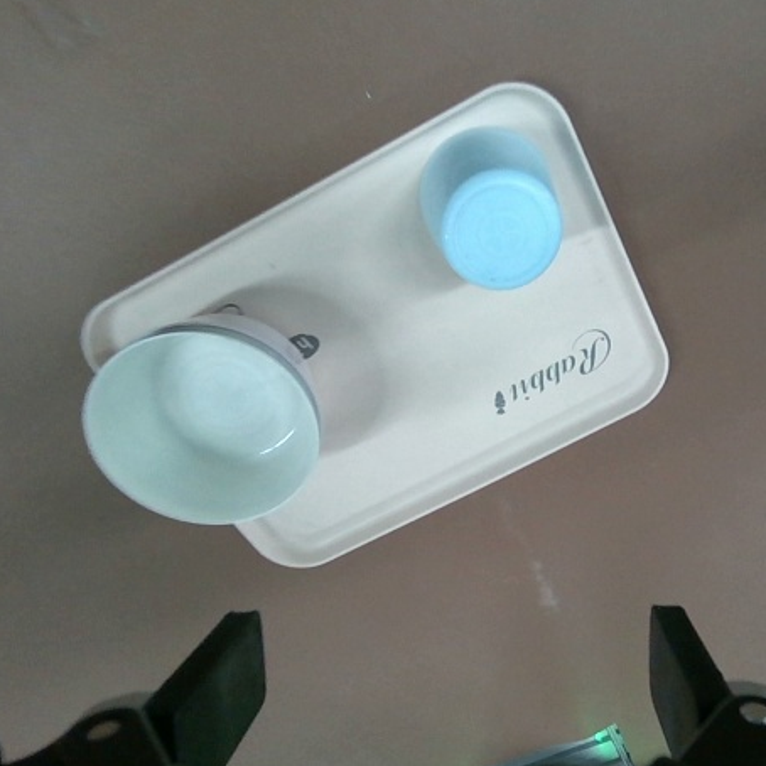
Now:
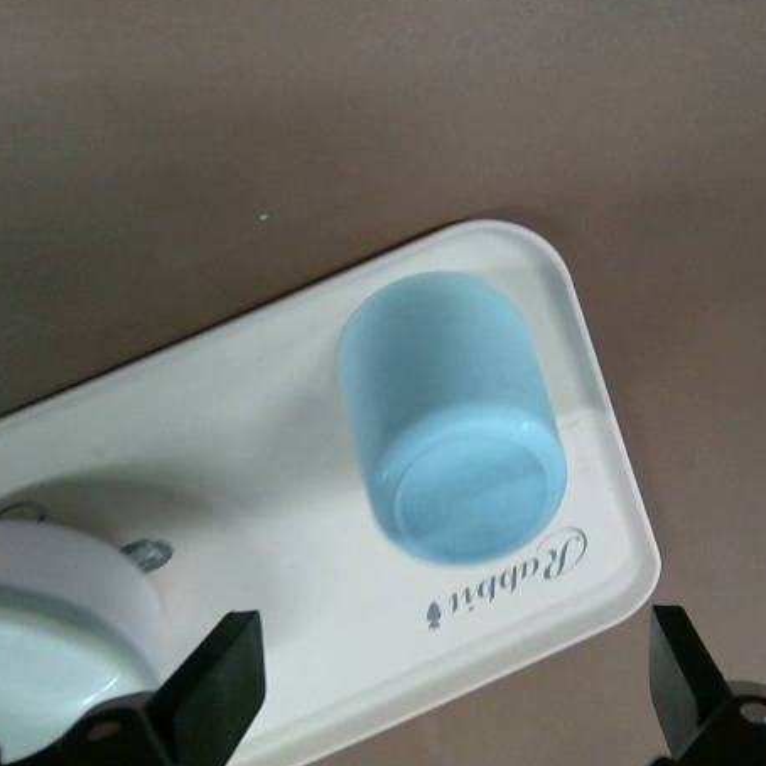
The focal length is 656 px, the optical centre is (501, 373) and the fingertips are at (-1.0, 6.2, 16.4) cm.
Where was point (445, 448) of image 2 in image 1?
[481, 197]
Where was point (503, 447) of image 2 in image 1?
[516, 194]
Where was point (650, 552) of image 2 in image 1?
[659, 349]
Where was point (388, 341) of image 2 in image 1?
[450, 157]
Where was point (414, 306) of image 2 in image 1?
[464, 139]
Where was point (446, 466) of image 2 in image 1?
[483, 210]
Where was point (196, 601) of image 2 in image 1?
[336, 384]
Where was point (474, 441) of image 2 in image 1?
[498, 190]
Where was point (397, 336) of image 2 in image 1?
[454, 152]
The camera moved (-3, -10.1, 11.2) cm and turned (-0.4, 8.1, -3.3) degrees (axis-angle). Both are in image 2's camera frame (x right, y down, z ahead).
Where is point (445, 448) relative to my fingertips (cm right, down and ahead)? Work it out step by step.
Same point in image 1: (481, 197)
Lens distortion: small
With the camera's turn undone = (481, 197) rotated by (0.4, -8.1, 3.3) degrees = (398, 186)
Shift in y = 186 − 448 = -262 px
Pixels from centre = 186 − 373 = -187 px
Depth = (focal length × move down − pixels from centre × move ahead) / shift = (656 × (-10.1) − (-187) × 11.2) / (-262) = (-6625.6 − (-2094.4)) / (-262) = -4531.2 / (-262) = 17.3 cm
Right of the camera = (x − centre x) × depth / focal length = (445 − 501) × 17.3 / 656 = -1.5 cm
Down from the camera = (y − centre y) × depth / focal length = (448 − 373) × 17.3 / 656 = 2.0 cm
From the fingertips = (right, down, depth) − fingertips = (-1.5, 2.0, 17.3) − (-1.0, 6.2, 16.4) = (-0.5, -4.2, 0.9) cm
Between the fingers? no
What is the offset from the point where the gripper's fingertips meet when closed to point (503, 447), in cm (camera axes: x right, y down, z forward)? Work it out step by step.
Same point in image 1: (516, 194)
Lens distortion: small
With the camera's turn undone = (516, 194) rotated by (0.4, -8.1, 3.3) degrees = (433, 187)
Shift in y = 187 − 447 = -260 px
Pixels from centre = 187 − 373 = -186 px
Depth = (focal length × move down − pixels from centre × move ahead) / shift = (656 × (-10.1) − (-186) × 11.2) / (-260) = (-6625.6 − (-2083.2)) / (-260) = -4542.4 / (-260) = 17.5 cm
Right of the camera = (x − centre x) × depth / focal length = (503 − 501) × 17.5 / 656 = 0.1 cm
Down from the camera = (y − centre y) × depth / focal length = (447 − 373) × 17.5 / 656 = 2.0 cm
From the fingertips = (right, down, depth) − fingertips = (0.1, 2.0, 17.5) − (-1.0, 6.2, 16.4) = (1.1, -4.2, 1.1) cm
Between the fingers? no
